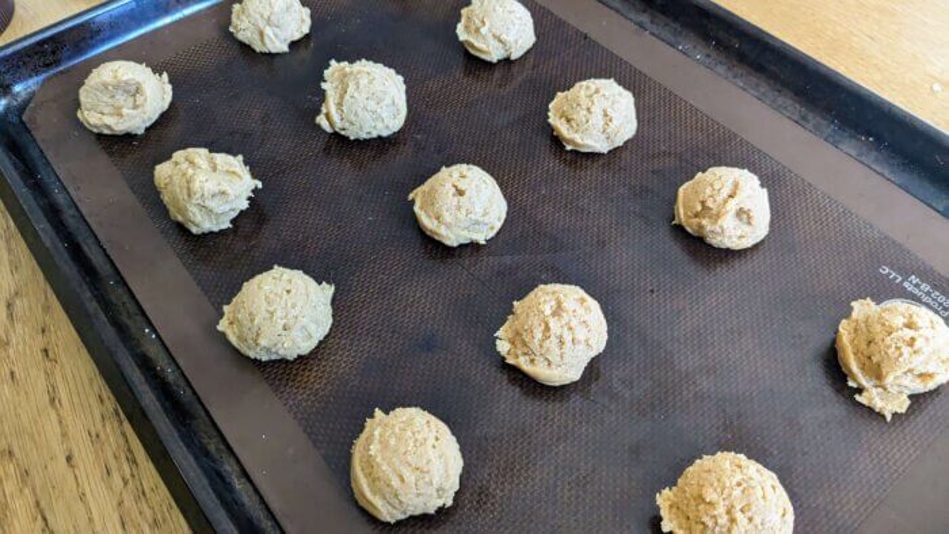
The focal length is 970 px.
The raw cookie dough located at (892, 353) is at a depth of 0.339 m.
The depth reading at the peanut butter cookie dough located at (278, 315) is 0.344 m.
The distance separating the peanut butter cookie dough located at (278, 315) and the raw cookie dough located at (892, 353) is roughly 0.215 m.
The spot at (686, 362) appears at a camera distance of 0.357 m.
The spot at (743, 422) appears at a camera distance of 0.345 m.
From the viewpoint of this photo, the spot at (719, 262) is 0.381 m away.
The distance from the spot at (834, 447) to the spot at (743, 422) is 0.032 m.
